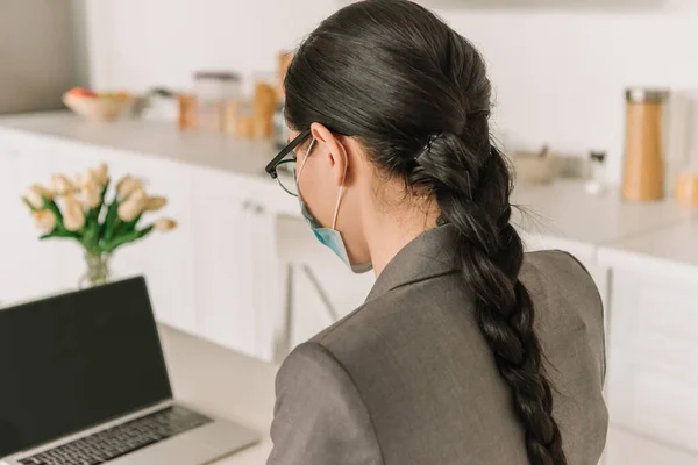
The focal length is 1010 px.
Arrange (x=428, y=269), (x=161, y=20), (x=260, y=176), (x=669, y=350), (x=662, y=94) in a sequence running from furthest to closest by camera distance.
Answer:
(x=161, y=20), (x=260, y=176), (x=662, y=94), (x=669, y=350), (x=428, y=269)

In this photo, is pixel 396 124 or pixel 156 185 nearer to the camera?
pixel 396 124

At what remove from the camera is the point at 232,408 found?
5.50 feet

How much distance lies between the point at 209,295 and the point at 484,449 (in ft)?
8.40

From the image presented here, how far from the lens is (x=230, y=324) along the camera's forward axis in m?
3.43

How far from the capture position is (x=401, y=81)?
107cm

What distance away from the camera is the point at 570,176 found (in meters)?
3.06

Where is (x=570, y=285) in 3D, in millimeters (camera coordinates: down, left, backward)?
(64, -266, -1215)

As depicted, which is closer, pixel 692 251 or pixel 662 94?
pixel 692 251

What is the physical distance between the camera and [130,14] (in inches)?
179

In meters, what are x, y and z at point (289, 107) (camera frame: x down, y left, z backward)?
(-0.15, 0.07, -1.20)

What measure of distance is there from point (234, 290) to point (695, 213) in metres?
1.51

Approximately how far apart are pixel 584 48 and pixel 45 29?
273cm

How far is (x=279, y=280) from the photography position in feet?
10.3

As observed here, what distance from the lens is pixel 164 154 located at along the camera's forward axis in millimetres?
3537

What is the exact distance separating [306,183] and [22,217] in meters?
3.24

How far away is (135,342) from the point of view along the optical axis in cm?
167

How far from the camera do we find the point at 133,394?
1.64 metres

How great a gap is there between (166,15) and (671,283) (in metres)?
2.81

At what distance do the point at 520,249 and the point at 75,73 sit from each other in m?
4.08

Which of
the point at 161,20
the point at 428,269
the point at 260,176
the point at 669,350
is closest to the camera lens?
the point at 428,269

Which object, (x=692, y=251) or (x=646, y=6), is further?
(x=646, y=6)

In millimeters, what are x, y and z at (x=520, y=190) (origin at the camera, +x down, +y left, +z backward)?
(-121, -490, -2887)
